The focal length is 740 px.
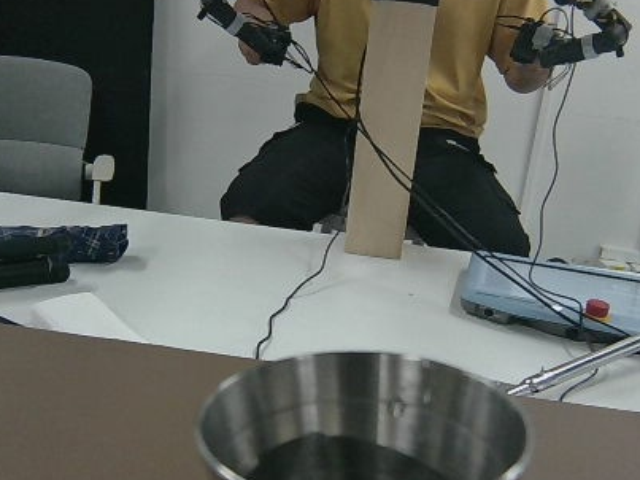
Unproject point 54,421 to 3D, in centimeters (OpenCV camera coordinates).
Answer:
(-18.1, 12.4, 49.6)

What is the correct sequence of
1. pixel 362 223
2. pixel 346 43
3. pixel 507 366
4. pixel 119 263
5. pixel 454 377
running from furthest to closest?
pixel 346 43, pixel 362 223, pixel 119 263, pixel 507 366, pixel 454 377

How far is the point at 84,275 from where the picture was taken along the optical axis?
3.284 ft

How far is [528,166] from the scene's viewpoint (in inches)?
96.62

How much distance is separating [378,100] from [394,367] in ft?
2.972

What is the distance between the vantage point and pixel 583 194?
8.136ft

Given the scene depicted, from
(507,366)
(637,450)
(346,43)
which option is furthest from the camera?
(346,43)

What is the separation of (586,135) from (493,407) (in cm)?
234.5

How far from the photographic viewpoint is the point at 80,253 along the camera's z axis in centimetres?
102.0

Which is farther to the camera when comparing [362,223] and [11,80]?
[11,80]

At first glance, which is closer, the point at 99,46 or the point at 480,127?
the point at 480,127

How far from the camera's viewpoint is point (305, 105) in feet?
5.447

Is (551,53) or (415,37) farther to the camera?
(551,53)

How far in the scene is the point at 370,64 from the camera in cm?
112.0

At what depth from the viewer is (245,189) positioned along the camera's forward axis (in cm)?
137.7

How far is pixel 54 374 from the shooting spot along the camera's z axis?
554mm

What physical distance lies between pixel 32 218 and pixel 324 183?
0.546 m

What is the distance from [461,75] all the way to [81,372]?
119.7 cm

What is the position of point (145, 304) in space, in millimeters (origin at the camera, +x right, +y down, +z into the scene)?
(-223, 82, 934)

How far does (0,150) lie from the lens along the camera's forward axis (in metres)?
2.155

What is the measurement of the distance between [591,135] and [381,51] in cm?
152.2

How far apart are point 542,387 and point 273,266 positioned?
45.4 cm

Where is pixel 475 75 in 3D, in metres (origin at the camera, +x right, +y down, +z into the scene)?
(0.331, -0.350, 1.597)
